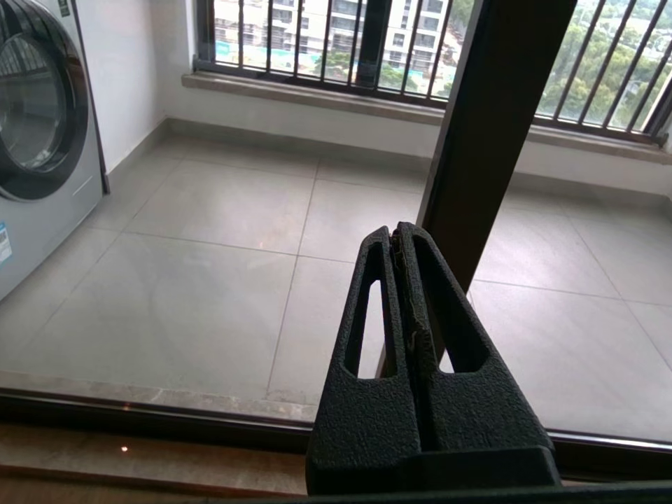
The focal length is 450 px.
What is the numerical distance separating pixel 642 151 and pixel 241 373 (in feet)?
7.179

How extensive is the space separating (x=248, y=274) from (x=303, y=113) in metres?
0.991

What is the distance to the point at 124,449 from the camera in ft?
3.070

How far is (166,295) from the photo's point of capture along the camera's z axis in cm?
129.3

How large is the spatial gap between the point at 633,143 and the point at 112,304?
96.45 inches

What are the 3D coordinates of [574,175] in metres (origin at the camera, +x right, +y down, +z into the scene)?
(1.207, -0.388, 2.211)

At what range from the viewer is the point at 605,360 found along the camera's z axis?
1342mm

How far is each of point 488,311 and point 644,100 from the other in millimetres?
1599

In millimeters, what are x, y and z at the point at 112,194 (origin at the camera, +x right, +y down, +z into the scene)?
(-786, -200, 1609)

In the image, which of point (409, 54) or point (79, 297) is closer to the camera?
point (79, 297)

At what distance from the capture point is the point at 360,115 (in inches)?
81.76

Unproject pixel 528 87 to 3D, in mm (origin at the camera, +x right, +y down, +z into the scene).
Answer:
(228, -195, 522)

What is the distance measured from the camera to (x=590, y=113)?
2.209 m

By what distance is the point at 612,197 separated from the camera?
2150 mm

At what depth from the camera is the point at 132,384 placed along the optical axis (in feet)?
3.510

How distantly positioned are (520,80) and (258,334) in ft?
3.082

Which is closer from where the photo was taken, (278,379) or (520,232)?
(278,379)

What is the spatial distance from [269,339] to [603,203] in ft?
5.783

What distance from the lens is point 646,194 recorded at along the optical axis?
86.69 inches

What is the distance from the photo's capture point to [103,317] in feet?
3.955

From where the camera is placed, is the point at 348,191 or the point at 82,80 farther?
the point at 348,191
